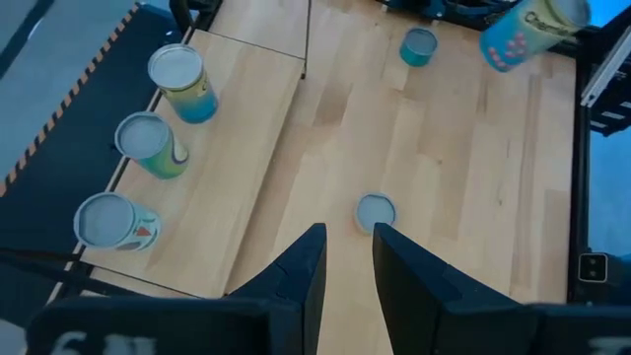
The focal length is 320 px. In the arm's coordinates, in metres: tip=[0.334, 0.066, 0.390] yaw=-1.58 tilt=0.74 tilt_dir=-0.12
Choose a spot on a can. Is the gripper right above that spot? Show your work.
Can: pixel (178, 74)
Spot straight below the gripper: (300, 293)
Offset right in the picture ~ -0.167 m
Offset up in the picture ~ 0.259 m
Picture right, in the arm's axes = (cos(yaw), sin(yaw)) = (cos(-1.58), sin(-1.58)) = (-0.009, -1.000)
Picture up, in the arm's axes = (-sin(yaw), cos(yaw)) = (1.000, -0.009)
Move = offset right * picture right + offset up * picture up = -0.167 * (-0.009, -1.000) + 0.259 * (1.000, -0.009) = (0.261, 0.165) m
New position = tip + move = (0.334, 0.066) + (0.261, 0.165) = (0.595, 0.231) m
Length of the move = sqrt(0.261**2 + 0.165**2) = 0.309 m
Lined up (within 0.02 m)? 0.309 >= 0.02, so no
